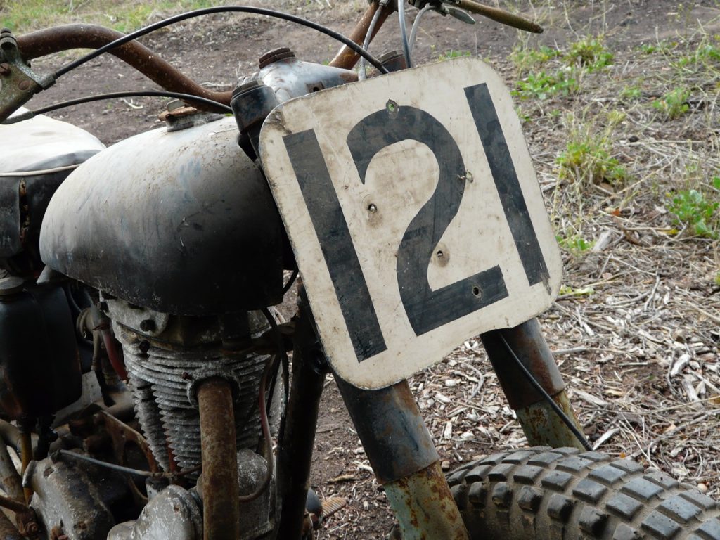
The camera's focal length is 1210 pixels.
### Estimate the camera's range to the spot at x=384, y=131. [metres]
Approximately 1.126 metres.

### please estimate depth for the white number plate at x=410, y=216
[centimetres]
Approximately 113.3 centimetres.

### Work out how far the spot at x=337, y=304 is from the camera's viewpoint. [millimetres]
Approximately 1094 millimetres.

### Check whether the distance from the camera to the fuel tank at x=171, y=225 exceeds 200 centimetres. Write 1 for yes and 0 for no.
0

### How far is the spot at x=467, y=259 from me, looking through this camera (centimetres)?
Approximately 116.5 centimetres.

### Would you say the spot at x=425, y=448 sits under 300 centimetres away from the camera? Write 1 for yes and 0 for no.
1

